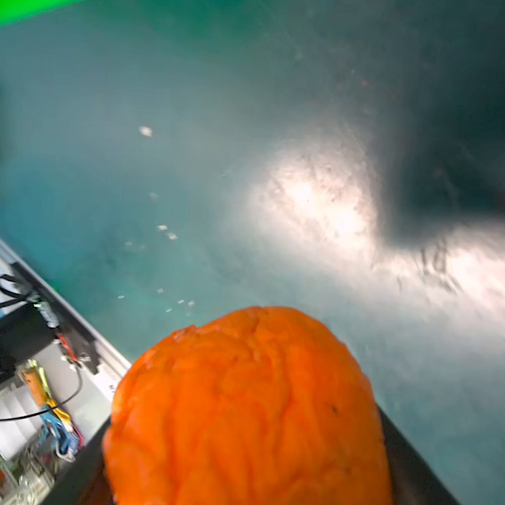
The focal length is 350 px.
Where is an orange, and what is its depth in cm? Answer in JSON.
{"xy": [245, 445], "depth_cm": 6.6}
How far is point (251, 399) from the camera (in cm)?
7.0
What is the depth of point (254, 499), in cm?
6.2
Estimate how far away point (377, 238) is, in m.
0.137
